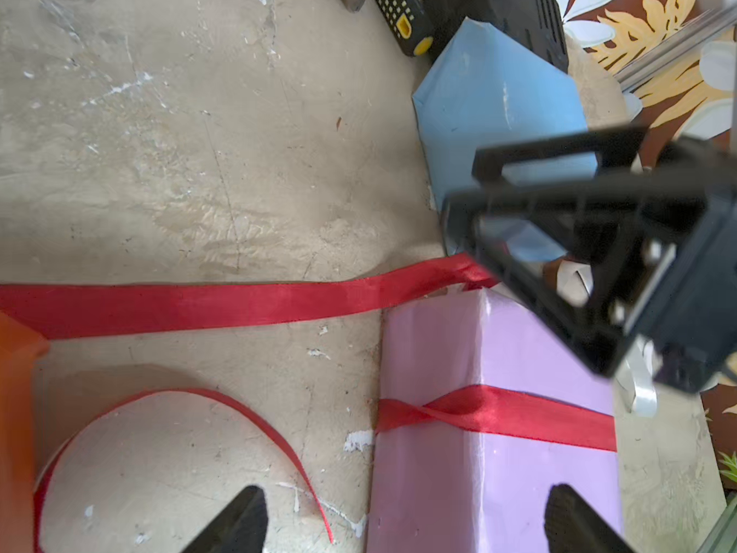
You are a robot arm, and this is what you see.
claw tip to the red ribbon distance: 8.1 cm.
